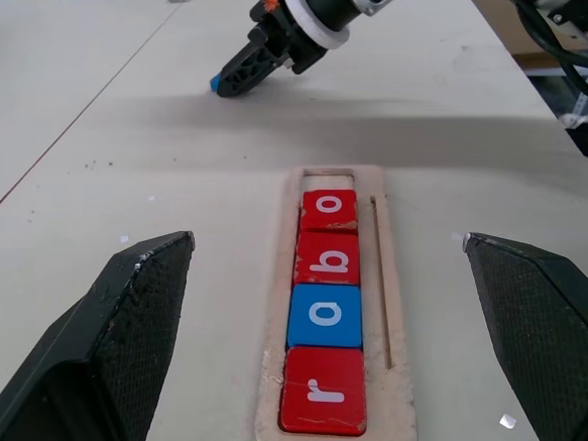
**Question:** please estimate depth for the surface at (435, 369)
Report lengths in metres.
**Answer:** 0.165

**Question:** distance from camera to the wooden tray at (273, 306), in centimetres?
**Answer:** 18.9

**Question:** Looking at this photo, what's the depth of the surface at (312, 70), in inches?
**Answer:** 14.8

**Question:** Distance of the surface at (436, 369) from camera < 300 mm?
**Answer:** yes

